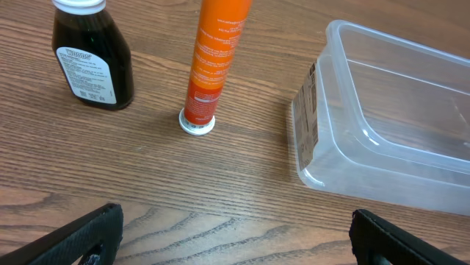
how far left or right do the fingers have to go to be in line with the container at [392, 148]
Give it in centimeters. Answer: 9.6 cm right.
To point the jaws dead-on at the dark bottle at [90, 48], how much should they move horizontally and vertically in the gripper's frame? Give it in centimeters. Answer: 9.6 cm left, 5.4 cm up.
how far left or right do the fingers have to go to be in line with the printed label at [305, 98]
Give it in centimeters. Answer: 6.8 cm right.
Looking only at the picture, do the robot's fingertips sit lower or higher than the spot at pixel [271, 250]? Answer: Higher.
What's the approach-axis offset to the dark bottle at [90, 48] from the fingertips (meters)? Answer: 0.095 m.
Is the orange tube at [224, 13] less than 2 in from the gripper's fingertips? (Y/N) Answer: N.
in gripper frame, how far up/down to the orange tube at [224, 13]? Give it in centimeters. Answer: 7.4 cm up.
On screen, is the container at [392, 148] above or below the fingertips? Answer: Above.
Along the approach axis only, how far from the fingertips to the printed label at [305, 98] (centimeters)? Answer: 15.0 cm.
